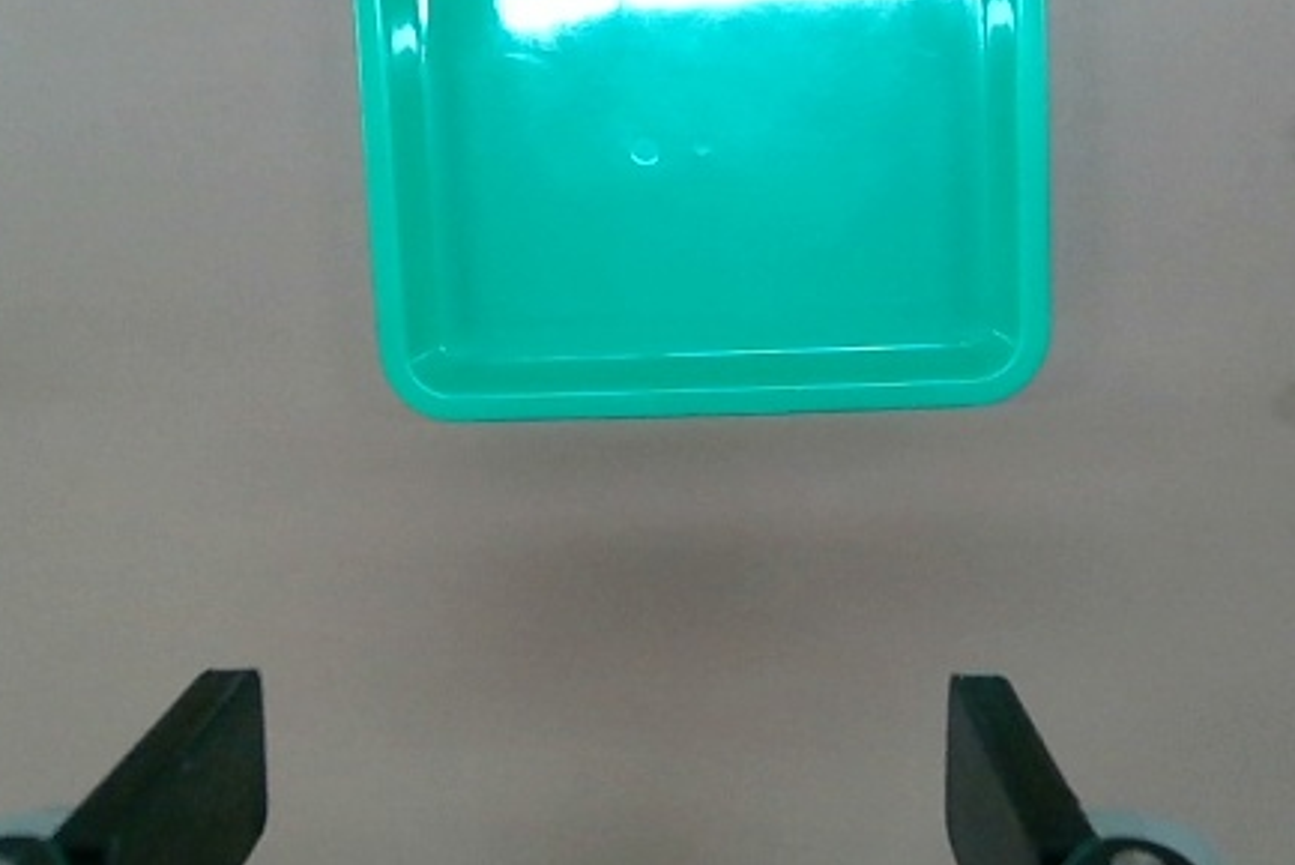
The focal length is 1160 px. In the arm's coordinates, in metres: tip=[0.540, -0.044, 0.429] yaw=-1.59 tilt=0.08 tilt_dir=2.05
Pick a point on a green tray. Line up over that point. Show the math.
Green tray: at (707, 157)
Where the gripper would land: (723, 274)
Gap right in the image ≈ -0.008 m
Gap up in the image ≈ 0.060 m
Image right, in the arm's axes = (cos(yaw), sin(yaw)) = (cos(-1.59), sin(-1.59)) = (-0.019, -1.000)
Image up, in the arm's axes = (-sin(yaw), cos(yaw)) = (1.000, -0.019)
Move = gap right × image right + gap up × image up = -0.008 × (-0.019, -1.000) + 0.060 × (1.000, -0.019) = (0.060, 0.007) m
New position = tip + move = (0.540, -0.044) + (0.060, 0.007) = (0.600, -0.037) m
Length of the move = √(0.060² + 0.007²) = 0.060 m
Already lined up (within 0.02 m)? 0.060 ≥ 0.02, so no
